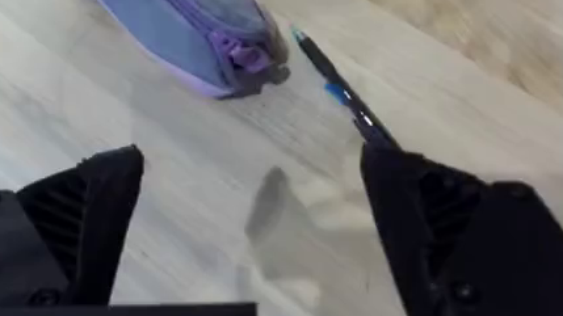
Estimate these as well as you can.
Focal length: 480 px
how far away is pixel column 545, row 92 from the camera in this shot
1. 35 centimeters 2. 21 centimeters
1
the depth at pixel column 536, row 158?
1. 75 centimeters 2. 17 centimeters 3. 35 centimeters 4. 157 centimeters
3
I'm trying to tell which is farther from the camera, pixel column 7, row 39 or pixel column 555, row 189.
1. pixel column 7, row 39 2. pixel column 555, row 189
1
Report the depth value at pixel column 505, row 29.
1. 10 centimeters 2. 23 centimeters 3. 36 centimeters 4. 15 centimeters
3
